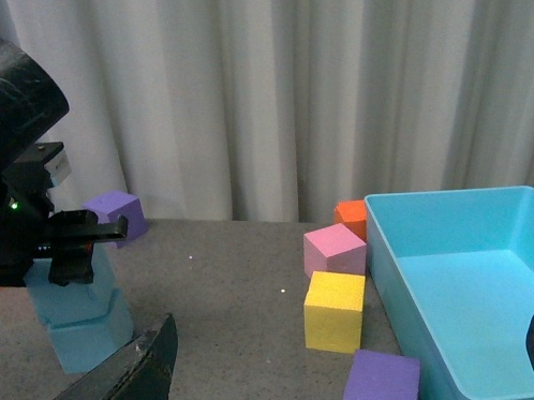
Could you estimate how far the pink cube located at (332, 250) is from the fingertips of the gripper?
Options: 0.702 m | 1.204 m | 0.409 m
0.409 m
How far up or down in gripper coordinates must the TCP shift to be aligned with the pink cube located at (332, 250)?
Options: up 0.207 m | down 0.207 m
down 0.207 m
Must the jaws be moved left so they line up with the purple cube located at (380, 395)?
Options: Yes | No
No
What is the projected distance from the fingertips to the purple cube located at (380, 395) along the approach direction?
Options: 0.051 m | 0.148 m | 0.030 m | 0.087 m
0.148 m
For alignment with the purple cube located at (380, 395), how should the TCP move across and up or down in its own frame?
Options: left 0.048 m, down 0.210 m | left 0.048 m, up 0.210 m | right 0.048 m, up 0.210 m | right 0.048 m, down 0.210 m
right 0.048 m, down 0.210 m
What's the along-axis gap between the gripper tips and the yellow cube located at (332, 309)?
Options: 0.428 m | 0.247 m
0.247 m
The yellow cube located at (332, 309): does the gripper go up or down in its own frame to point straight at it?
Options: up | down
down
